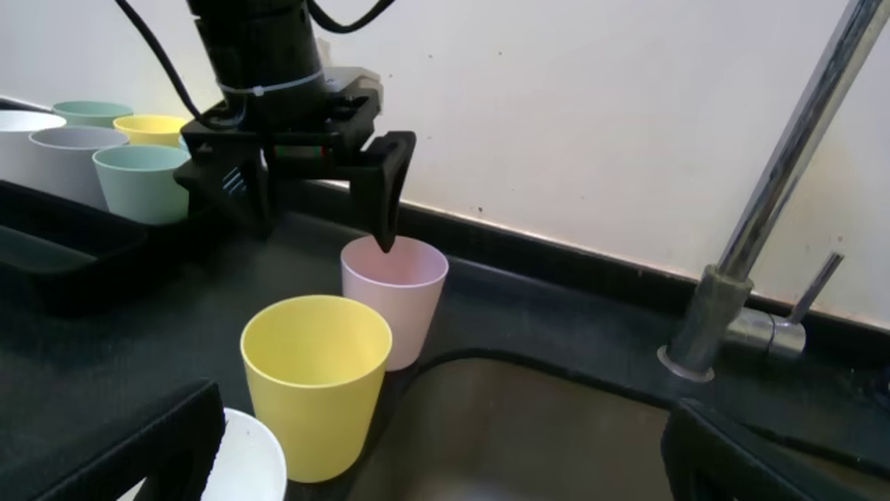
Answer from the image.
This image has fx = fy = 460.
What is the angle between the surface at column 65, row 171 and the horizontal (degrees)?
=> 88°
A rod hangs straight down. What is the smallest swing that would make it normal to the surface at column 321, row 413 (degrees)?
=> 86°
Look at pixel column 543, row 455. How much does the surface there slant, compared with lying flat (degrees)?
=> 2°
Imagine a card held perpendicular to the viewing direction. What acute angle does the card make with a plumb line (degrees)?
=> 27°
